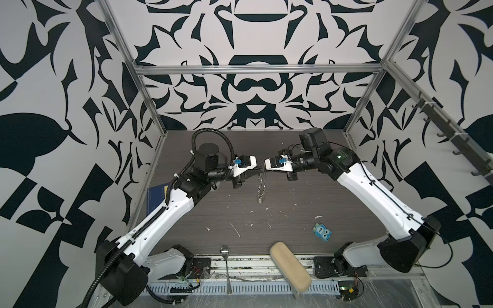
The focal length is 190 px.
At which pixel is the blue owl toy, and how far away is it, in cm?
(320, 230), 83.4 cm
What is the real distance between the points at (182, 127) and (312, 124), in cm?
83.9
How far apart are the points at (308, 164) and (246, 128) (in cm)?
73.3
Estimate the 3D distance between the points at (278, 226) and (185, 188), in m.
0.505
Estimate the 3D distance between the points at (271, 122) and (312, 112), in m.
0.255
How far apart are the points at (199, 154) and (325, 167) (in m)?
0.339
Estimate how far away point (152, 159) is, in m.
1.162
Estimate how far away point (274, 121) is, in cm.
122.6
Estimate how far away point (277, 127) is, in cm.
126.5
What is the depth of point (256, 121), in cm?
121.9
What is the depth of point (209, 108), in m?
1.148
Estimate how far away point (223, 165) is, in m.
0.612
